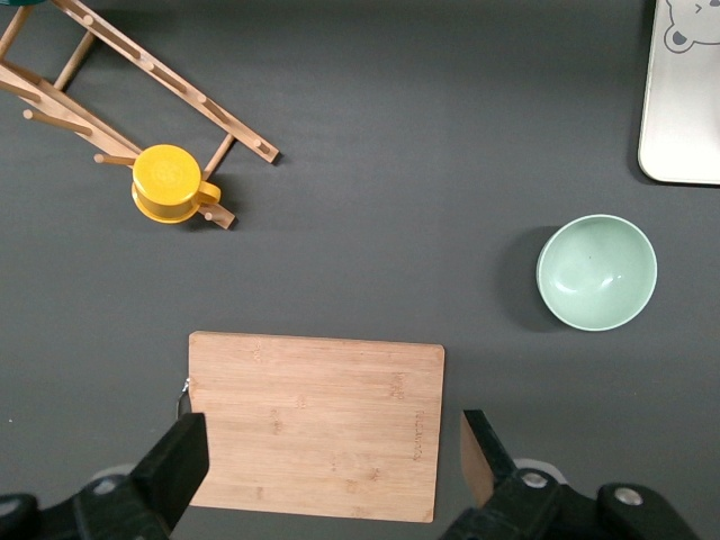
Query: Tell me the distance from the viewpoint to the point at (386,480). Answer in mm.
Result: 569 millimeters from the camera.
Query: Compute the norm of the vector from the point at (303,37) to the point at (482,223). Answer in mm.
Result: The distance is about 323 millimeters.
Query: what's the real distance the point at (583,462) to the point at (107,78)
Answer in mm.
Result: Somewhere around 793 millimeters.
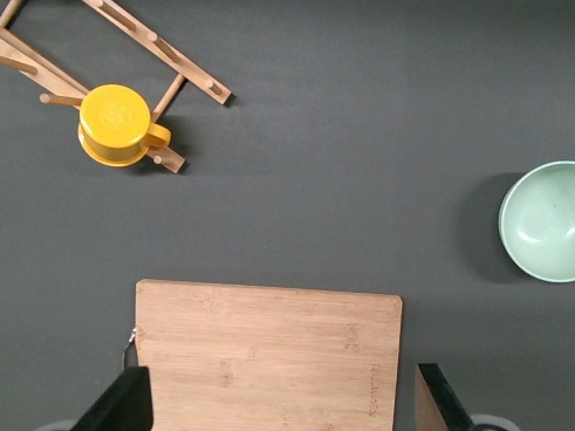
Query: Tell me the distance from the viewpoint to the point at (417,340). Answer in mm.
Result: 555 millimeters from the camera.
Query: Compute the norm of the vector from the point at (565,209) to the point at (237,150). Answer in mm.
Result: The distance is about 400 millimeters.
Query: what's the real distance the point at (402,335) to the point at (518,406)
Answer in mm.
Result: Somewhere around 173 millimeters.
